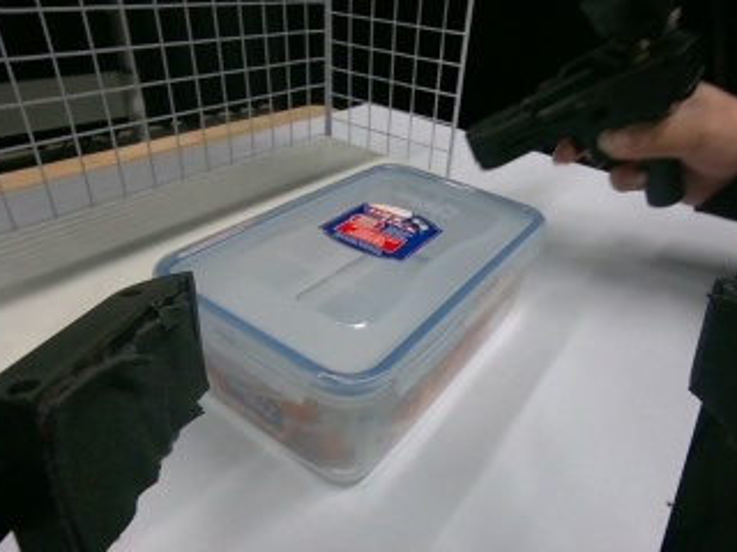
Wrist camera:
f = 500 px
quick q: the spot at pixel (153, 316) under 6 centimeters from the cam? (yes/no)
no
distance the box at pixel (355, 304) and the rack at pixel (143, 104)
40.2 centimeters
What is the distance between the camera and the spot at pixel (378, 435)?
20.4 centimeters
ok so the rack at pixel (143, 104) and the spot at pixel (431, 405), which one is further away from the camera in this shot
the rack at pixel (143, 104)
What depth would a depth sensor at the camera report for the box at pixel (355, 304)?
21.1 centimeters
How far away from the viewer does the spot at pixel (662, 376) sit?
27.8 centimeters
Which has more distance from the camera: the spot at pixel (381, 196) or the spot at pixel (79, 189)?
the spot at pixel (79, 189)
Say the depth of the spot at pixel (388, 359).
18.4 centimeters
